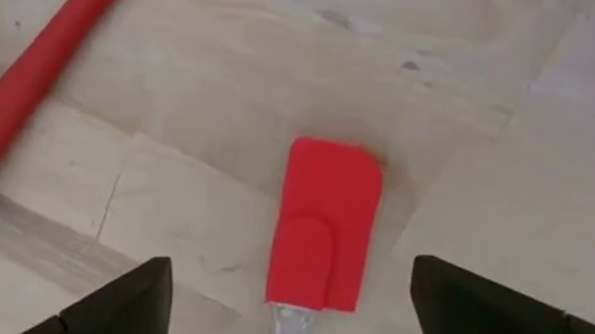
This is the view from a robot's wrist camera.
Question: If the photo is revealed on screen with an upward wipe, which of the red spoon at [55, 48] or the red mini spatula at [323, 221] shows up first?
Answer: the red mini spatula

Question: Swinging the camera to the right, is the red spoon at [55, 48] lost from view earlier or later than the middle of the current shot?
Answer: earlier

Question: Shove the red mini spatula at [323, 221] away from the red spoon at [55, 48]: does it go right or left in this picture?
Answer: right

